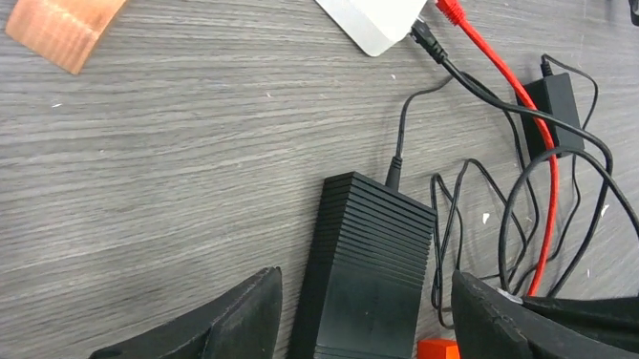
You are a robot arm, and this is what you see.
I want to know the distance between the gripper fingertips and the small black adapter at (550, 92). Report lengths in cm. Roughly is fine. 29cm.
